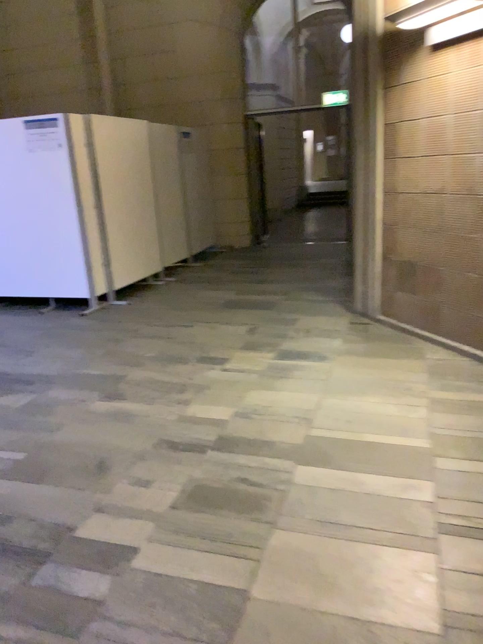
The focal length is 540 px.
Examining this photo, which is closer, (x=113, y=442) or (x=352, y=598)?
(x=352, y=598)

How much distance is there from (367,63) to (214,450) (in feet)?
10.8

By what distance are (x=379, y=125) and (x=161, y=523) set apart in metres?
3.37

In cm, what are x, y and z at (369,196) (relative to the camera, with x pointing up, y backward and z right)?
(97, -437, 105)

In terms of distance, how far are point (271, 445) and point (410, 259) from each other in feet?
7.04

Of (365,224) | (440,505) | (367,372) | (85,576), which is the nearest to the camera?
(85,576)

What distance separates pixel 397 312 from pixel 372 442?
1954mm

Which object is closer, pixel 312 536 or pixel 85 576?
pixel 85 576

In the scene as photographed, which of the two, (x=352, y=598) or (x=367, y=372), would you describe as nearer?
(x=352, y=598)

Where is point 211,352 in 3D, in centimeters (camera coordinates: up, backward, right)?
(-29, -412, -22)

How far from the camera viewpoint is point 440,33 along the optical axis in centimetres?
345

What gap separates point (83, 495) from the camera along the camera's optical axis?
7.73 feet

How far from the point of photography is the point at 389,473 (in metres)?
2.38

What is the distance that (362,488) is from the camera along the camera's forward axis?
2281mm

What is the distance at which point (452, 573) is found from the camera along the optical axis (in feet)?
5.87

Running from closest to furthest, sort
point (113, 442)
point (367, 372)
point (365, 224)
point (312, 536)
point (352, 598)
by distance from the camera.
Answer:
point (352, 598) < point (312, 536) < point (113, 442) < point (367, 372) < point (365, 224)

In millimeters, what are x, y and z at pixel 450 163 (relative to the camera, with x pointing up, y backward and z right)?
(1011, -3582, 1402)

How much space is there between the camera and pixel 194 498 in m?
2.28

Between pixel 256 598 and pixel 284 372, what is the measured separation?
198 centimetres

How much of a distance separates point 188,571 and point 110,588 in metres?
0.27

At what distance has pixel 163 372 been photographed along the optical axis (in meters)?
3.79

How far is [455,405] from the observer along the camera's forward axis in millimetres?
2982

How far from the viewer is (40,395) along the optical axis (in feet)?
11.6
